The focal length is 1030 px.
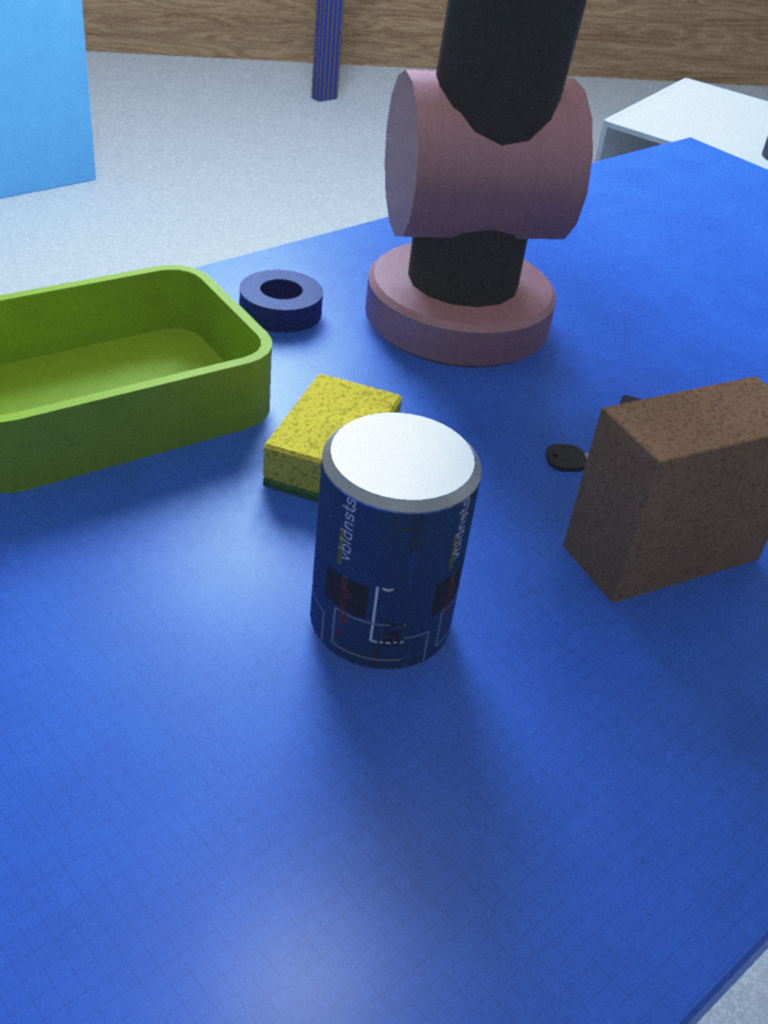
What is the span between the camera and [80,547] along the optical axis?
0.564 meters

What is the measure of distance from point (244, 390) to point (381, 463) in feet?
0.670

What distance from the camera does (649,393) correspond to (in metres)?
0.746

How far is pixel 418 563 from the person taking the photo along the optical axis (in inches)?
18.45

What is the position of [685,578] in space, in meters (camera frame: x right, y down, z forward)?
(0.172, 0.038, 0.588)

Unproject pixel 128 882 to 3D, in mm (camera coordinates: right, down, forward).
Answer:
(-103, 150, 417)

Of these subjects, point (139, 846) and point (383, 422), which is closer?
point (139, 846)

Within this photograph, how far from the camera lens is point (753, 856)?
455 millimetres

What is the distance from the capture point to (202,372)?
0.619 meters

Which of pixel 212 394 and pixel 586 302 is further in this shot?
pixel 586 302

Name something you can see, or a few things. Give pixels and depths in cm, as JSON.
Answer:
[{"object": "key", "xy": [566, 457], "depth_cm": 66.8}, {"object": "can", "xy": [391, 538], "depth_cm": 45.7}]

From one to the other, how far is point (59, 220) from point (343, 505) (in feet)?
7.950

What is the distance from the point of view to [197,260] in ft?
8.297

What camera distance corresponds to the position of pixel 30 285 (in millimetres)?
2355

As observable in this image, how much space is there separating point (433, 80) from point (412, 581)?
36.9cm

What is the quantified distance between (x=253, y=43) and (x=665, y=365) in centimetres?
342.7

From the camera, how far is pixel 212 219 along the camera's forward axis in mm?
2714

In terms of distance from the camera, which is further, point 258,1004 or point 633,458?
point 633,458
